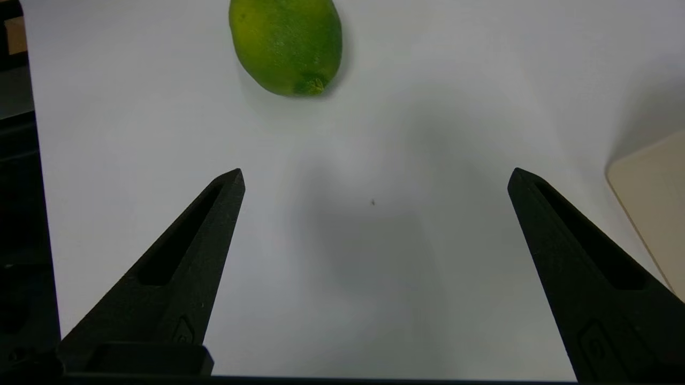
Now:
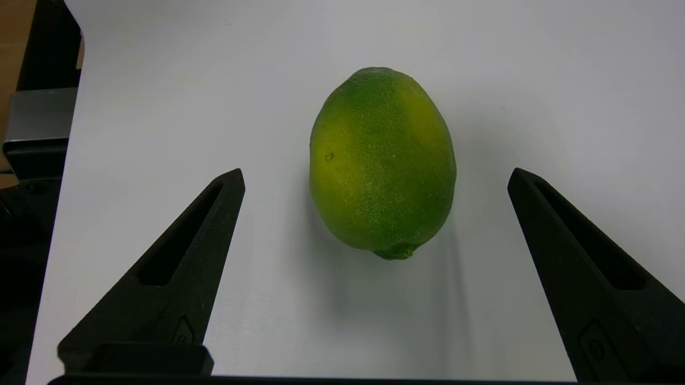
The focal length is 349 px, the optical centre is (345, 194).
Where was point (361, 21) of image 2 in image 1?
out of view
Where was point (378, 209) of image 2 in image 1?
[282, 42]
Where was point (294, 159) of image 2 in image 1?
[228, 58]
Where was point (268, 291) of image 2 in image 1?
[229, 157]
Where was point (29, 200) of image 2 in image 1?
[7, 174]
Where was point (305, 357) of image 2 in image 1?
[268, 196]
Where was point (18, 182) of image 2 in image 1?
out of view
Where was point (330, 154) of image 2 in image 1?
[241, 13]
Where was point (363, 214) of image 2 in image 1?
[273, 48]
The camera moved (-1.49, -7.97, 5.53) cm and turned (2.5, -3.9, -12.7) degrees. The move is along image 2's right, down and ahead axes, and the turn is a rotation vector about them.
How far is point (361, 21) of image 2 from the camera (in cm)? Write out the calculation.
Same point in image 1: out of view, so can't triangulate
Depth ≈ 22.4 cm
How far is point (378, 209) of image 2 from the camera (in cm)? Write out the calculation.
Same point in image 1: (282, 42)
Lens distortion: small
Corrected for the turn = (282, 42) rotated by (-2.5, 3.9, 12.7) degrees = (339, 53)
Disparity in y = 53 − 209 = -156 px
Pixels from centre = 53 − 194 = -141 px
Depth = (focal length × move down − pixels from centre × move ahead) ÷ disparity = (349 × (-7.97) − (-141) × 5.53) ÷ (-156) = (-2781.53 − (-779.73)) ÷ (-156) = -2001.8 ÷ (-156) = 12.8 cm
